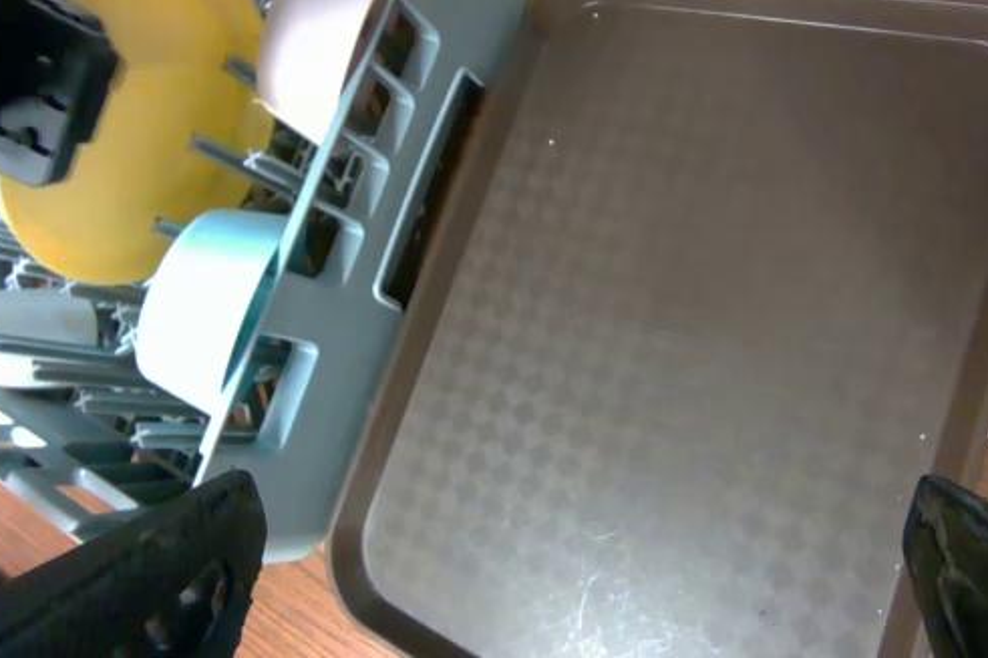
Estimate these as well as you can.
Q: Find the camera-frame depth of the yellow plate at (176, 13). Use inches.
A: 13.7 inches
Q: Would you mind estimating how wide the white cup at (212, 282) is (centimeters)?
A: 5.3 centimeters
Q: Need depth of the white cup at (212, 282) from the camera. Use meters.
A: 0.310 meters
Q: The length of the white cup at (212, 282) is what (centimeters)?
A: 9.8 centimeters
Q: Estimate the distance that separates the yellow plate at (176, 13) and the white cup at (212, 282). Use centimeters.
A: 15.7 centimeters
